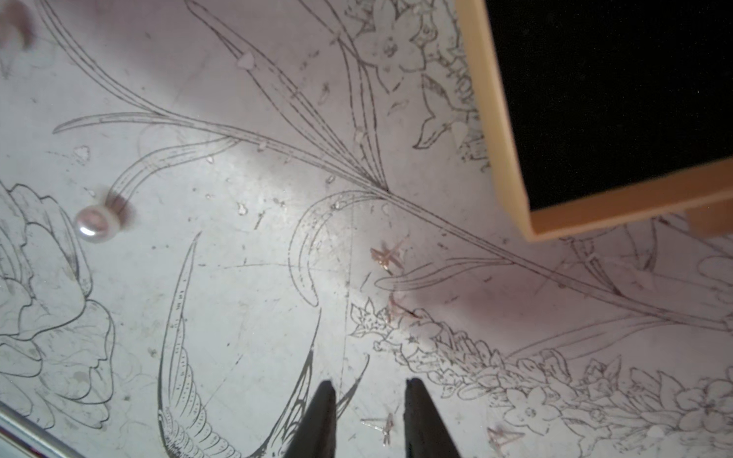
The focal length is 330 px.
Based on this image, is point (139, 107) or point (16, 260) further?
point (16, 260)

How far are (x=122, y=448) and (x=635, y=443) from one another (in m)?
0.236

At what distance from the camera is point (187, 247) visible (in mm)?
131

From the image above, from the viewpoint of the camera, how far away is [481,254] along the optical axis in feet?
0.366

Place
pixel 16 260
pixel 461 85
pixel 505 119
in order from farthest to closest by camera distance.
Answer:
pixel 16 260
pixel 461 85
pixel 505 119

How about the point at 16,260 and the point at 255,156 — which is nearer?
the point at 255,156

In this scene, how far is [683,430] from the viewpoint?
0.396 feet

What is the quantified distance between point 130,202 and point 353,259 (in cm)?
8.9

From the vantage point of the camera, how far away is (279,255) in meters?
0.125

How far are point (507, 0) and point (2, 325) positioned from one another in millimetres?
245

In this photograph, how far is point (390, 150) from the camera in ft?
0.344

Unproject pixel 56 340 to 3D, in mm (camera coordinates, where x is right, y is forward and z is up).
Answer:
(-147, 161, -49)

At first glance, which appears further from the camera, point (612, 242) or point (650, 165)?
point (612, 242)

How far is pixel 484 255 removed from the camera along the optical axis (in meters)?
0.111

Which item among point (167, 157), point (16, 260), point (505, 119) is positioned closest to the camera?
point (505, 119)

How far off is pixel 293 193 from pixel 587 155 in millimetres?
87

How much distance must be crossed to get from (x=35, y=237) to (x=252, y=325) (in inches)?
3.93

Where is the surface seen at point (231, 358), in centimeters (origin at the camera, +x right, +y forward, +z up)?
(-5.8, 14.6, -5.2)

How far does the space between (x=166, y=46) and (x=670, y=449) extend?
221 millimetres

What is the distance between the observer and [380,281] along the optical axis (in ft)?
0.398

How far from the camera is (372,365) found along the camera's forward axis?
13.4 centimetres

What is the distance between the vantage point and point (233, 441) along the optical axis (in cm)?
16.3

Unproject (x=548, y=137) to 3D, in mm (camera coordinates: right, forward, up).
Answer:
(42, 75, 20)
